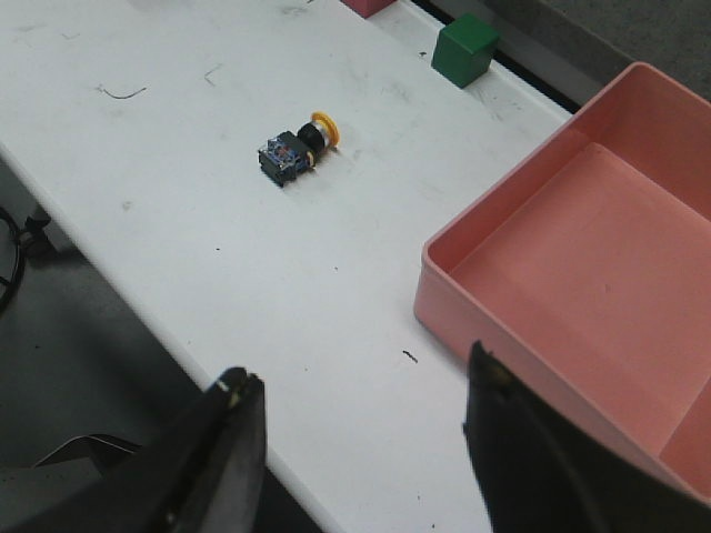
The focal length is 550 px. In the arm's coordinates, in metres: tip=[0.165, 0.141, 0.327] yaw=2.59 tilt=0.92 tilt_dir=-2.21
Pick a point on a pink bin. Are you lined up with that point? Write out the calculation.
Pink bin: pixel (576, 267)
Spot straight below the gripper: below the image
Gap right in the image: about 0.231 m
Gap up in the image: about 0.220 m
Image right, in the arm's axes = (cos(yaw), sin(yaw)) = (cos(2.59), sin(2.59)) = (-0.852, 0.524)
Image up, in the arm's axes = (-sin(yaw), cos(yaw)) = (-0.524, -0.852)
Move = gap right * image right + gap up * image up = 0.231 * (-0.852, 0.524) + 0.220 * (-0.524, -0.852) = (-0.312, -0.066) m
Target = tip + move = (0.165, 0.141) + (-0.312, -0.066) = (-0.147, 0.075) m
Length of the move = sqrt((-0.312)^2 + (-0.066)^2) = 0.319 m
Lined up (within 0.02 m)? 0.319 >= 0.02, so no
